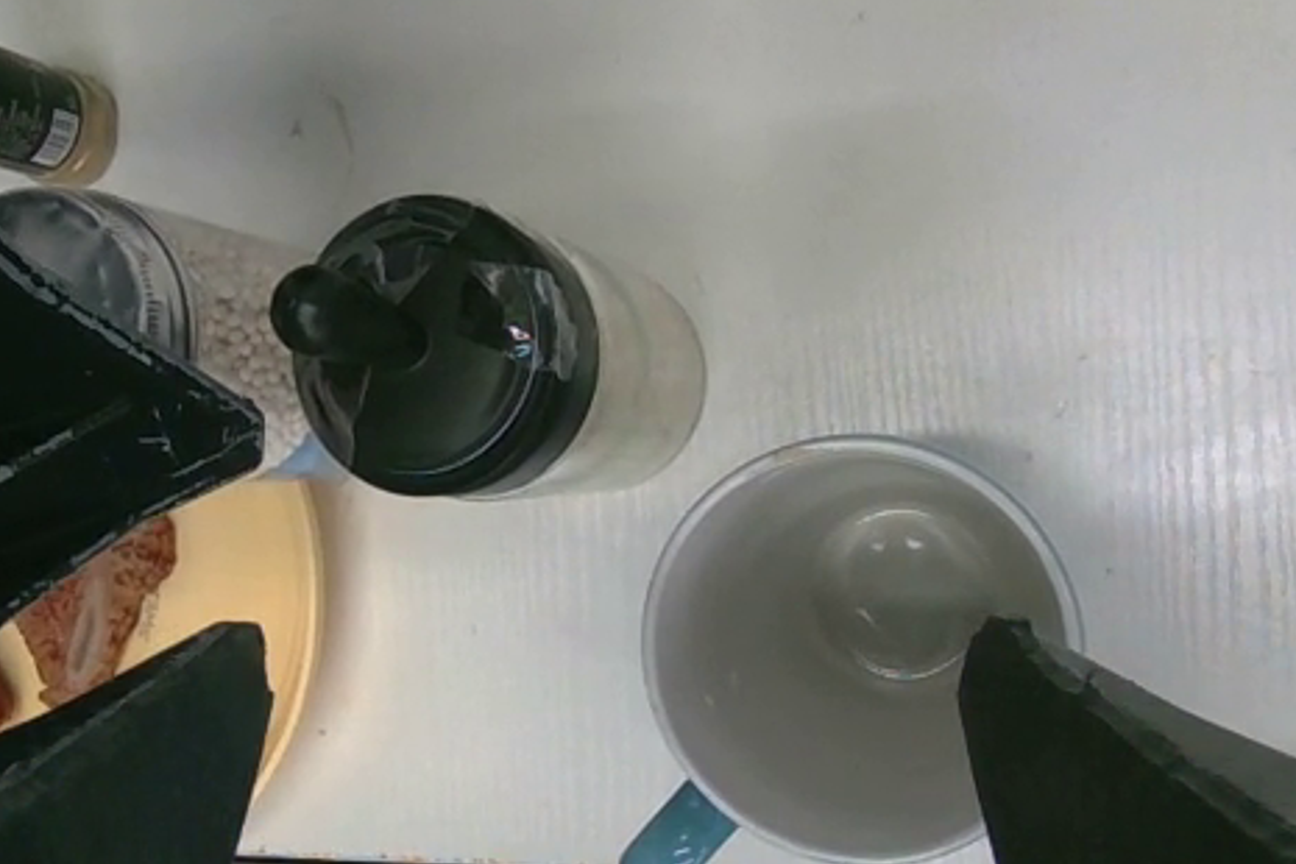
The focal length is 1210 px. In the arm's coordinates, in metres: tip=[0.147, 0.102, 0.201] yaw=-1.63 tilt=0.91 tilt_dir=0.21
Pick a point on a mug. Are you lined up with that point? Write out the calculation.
Mug: pixel (854, 547)
Spot straight below the gripper: (841, 556)
Error right in the image ≈ 0.003 m
Error up in the image ≈ 0.002 m
Image right, in the arm's axes = (cos(yaw), sin(yaw)) = (cos(-1.63), sin(-1.63)) = (-0.059, -0.998)
Image up, in the arm's axes = (-sin(yaw), cos(yaw)) = (0.998, -0.059)
Move = error right · image right + error up · image up = 0.003 · (-0.059, -0.998) + 0.002 · (0.998, -0.059) = (0.002, -0.003) m
New position = tip + move = (0.147, 0.102) + (0.002, -0.003) = (0.149, 0.099) m
Length of the move = √(0.002² + (-0.003)²) = 0.004 m
Lined up (within 0.02 m)? 0.004 < 0.02, so yes
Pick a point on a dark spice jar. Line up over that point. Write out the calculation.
Dark spice jar: pixel (18, 112)
Spot straight below the gripper: (841, 556)
Error right in the image ≈ -0.244 m
Error up in the image ≈ 0.133 m
Image right, in the arm's axes = (cos(yaw), sin(yaw)) = (cos(-1.63), sin(-1.63)) = (-0.059, -0.998)
Image up, in the arm's axes = (-sin(yaw), cos(yaw)) = (0.998, -0.059)
Move = error right · image right + error up · image up = -0.244 · (-0.059, -0.998) + 0.133 · (0.998, -0.059) = (0.147, 0.236) m
New position = tip + move = (0.147, 0.102) + (0.147, 0.236) = (0.294, 0.338) m
Length of the move = √(0.147² + 0.236²) = 0.278 m
Lined up before moving (within 0.02 m)? 0.278 ≥ 0.02, so no
